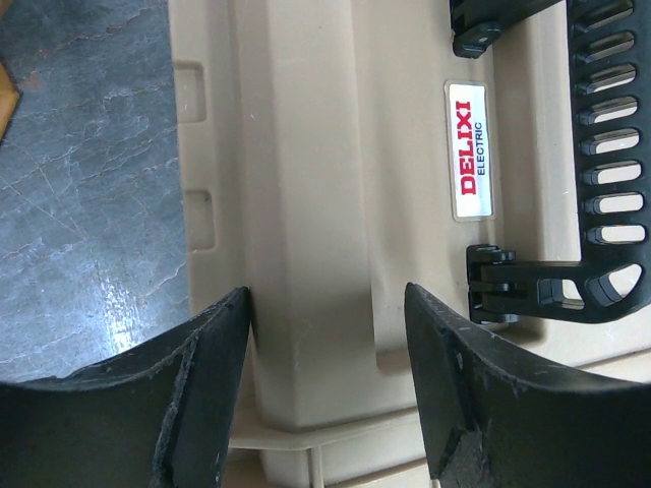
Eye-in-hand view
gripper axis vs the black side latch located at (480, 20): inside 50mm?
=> No.
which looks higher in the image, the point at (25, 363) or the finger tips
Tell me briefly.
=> The finger tips are higher in the image.
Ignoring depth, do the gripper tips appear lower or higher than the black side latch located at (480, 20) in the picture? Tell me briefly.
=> The gripper tips are lower in the picture.
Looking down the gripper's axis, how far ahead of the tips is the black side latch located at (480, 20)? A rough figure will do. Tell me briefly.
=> 100mm ahead.
